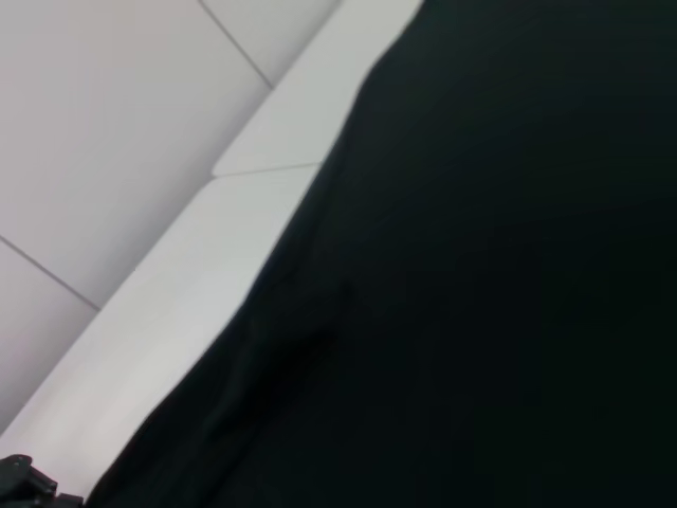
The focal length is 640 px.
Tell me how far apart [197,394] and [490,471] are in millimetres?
259

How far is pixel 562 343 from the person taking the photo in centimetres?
31.8

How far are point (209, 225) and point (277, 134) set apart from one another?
14.5 cm

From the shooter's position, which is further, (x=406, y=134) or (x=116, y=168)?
(x=116, y=168)

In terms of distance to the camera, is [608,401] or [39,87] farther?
[39,87]

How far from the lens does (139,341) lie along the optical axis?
2.085ft

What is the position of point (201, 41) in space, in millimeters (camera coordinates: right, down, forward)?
(-192, -287, 866)

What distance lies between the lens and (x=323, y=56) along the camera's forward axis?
865 millimetres

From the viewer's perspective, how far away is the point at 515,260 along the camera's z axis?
0.38 m

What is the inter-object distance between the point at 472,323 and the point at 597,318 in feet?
0.23

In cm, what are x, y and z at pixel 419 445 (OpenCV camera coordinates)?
(3.9, 9.8, 33.3)

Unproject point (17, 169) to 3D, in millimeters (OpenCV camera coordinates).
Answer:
(-382, -101, 755)

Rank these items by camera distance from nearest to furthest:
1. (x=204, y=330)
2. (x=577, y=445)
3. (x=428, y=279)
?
(x=577, y=445), (x=428, y=279), (x=204, y=330)

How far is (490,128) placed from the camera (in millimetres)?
490

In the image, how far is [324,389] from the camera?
405mm

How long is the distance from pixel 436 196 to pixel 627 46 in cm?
16.7

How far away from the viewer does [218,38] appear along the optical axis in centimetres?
88.0

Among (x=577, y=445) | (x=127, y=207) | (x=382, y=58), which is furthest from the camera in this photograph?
(x=127, y=207)

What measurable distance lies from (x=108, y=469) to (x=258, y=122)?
50.7cm

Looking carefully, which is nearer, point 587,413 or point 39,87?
point 587,413

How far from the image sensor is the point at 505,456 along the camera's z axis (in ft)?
0.98

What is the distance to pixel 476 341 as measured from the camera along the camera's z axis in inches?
13.94

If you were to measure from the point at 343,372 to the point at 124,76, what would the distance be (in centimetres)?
57.6
